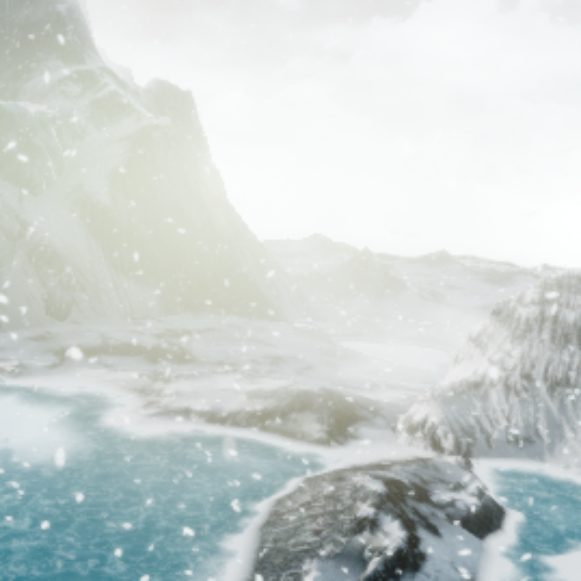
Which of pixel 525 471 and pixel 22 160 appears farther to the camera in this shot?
pixel 22 160

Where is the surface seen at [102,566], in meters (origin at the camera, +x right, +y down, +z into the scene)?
(-2.89, 4.17, 11.86)

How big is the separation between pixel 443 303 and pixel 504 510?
33.2 metres

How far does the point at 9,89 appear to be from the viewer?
4397 centimetres

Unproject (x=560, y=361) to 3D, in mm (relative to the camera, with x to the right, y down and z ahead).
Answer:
(7754, 1905, 20087)

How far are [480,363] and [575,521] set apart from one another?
6.51 metres

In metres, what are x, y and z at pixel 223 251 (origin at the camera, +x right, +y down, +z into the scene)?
(-3.66, -2.40, 38.85)

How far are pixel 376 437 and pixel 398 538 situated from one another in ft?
22.7

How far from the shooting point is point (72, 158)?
38.6 m

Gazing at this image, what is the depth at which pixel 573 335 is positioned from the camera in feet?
66.6

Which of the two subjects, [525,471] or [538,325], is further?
[538,325]

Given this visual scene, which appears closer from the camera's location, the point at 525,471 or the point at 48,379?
the point at 525,471

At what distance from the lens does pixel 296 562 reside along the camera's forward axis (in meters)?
11.3

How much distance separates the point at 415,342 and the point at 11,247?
19714 mm

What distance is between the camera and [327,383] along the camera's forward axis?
23987 millimetres

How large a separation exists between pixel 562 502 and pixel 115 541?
946cm

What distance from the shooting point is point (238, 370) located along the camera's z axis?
24835mm

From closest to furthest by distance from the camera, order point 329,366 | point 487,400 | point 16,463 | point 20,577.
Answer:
point 20,577 → point 16,463 → point 487,400 → point 329,366

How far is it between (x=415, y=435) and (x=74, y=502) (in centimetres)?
841

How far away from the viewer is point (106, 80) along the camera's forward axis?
45122 mm

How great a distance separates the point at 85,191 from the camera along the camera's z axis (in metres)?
35.9

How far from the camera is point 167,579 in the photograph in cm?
1159

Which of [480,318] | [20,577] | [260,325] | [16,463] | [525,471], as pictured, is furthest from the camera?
[480,318]
